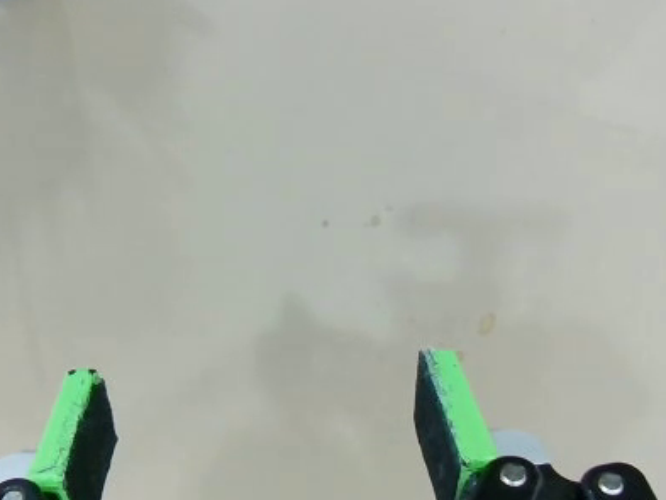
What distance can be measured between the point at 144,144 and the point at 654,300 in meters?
0.30

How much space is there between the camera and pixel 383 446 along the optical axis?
1.053 ft

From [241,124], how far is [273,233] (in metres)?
0.06

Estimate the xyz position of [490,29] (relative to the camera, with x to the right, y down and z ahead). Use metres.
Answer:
(0.087, -0.117, 0.311)

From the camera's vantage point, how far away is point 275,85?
325 mm

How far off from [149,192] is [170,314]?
0.229 ft

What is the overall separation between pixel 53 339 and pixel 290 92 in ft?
0.67

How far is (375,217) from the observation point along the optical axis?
32.0 cm

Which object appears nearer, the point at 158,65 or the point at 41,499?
the point at 41,499

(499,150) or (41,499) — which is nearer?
(41,499)

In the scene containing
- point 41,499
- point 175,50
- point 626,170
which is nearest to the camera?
point 41,499

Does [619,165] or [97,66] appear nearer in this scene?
[619,165]

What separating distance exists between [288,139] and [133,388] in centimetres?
16.8

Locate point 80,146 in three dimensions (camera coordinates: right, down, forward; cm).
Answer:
(-14.8, -6.2, 33.8)

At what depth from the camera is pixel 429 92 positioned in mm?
315

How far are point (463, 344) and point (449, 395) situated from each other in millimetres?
200

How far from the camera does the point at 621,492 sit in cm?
9.0

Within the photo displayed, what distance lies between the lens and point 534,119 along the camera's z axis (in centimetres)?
30.9

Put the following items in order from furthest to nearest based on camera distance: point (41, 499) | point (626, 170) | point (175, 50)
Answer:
point (175, 50) → point (626, 170) → point (41, 499)

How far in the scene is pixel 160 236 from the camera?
33.4cm

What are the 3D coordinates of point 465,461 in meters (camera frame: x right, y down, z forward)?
(0.024, 0.037, 0.103)

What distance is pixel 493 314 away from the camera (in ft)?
1.03

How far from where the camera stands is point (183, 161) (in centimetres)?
33.1
